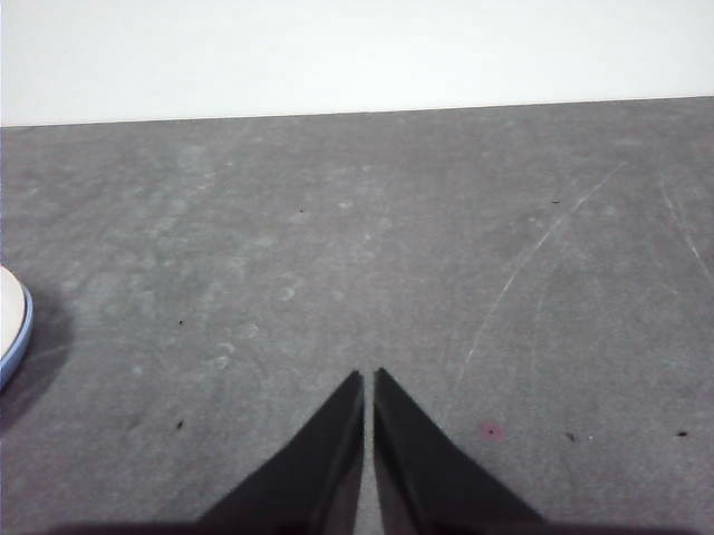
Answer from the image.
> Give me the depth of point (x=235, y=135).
about 25.4 inches
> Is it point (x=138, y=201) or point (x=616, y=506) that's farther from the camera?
point (x=138, y=201)
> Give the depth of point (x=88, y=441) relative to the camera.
about 10.0 inches
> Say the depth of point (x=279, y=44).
about 25.5 inches
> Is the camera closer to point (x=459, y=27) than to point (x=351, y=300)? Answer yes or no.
no
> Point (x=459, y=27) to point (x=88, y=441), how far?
about 23.6 inches
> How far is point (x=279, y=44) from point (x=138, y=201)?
about 11.5 inches
